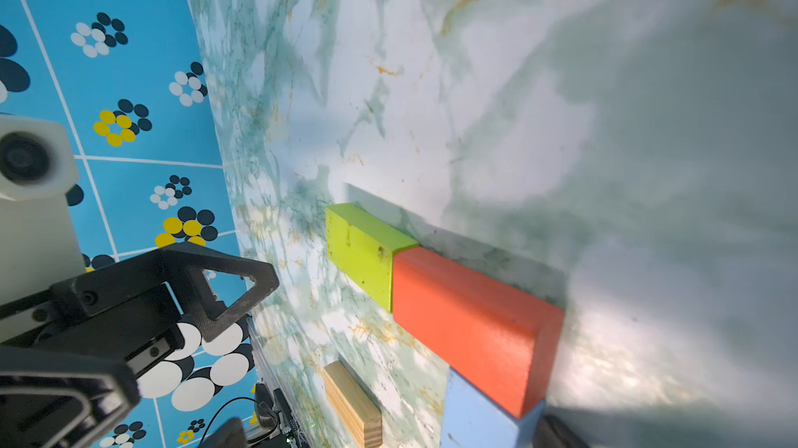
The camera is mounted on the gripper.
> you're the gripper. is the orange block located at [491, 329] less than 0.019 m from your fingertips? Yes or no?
No
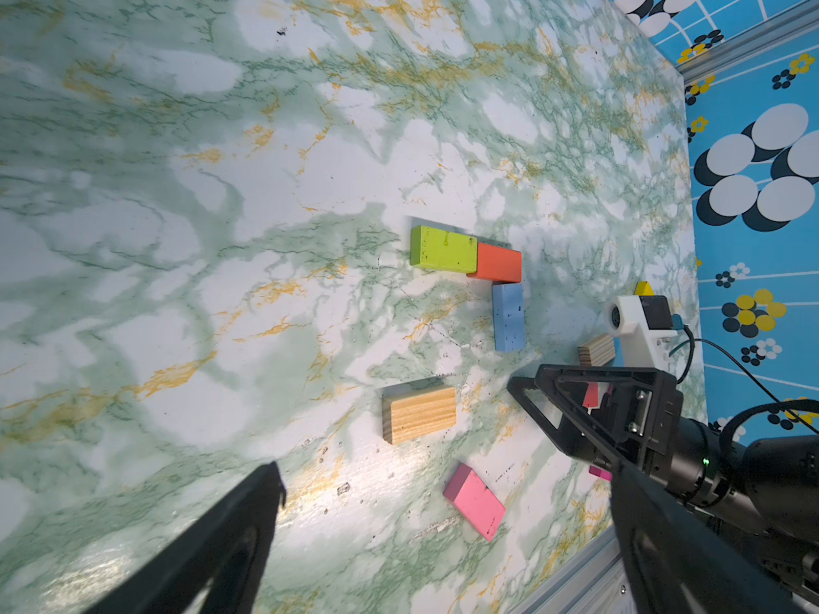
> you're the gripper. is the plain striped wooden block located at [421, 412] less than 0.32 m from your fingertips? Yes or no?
Yes
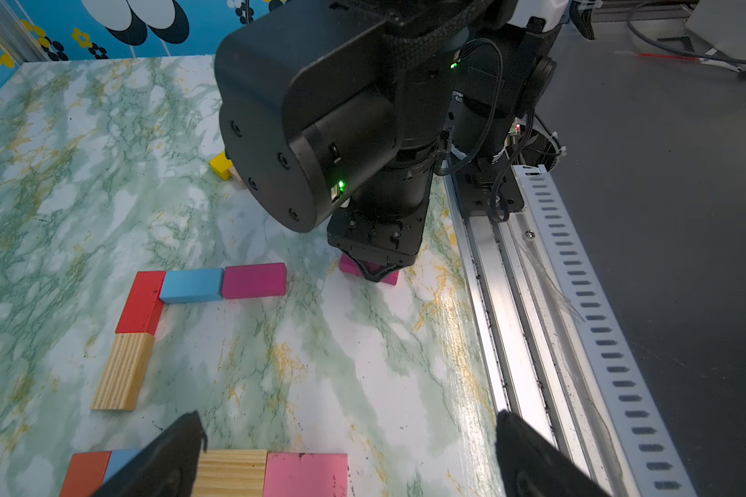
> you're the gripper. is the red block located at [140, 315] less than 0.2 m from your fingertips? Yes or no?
No
